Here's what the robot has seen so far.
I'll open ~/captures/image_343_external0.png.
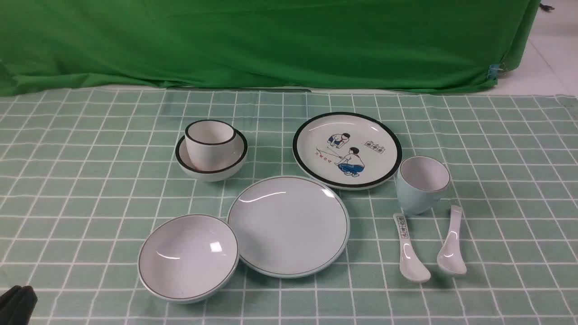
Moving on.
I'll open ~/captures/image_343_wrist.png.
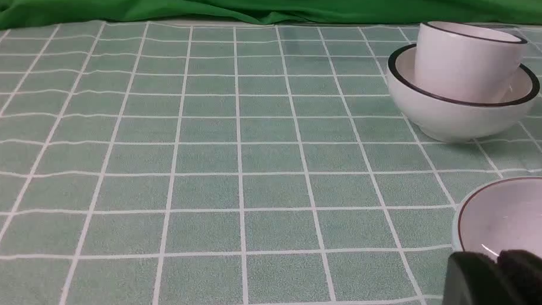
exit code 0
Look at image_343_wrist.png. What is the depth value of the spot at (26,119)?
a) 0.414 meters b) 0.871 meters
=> a)
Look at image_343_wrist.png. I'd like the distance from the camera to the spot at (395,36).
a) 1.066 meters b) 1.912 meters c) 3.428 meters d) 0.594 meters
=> d)
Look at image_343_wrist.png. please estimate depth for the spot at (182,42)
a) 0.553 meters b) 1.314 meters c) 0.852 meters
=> a)
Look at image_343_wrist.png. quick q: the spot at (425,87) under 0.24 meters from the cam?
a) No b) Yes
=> a)
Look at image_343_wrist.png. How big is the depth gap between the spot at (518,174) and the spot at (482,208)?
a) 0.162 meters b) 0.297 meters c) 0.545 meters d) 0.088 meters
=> d)
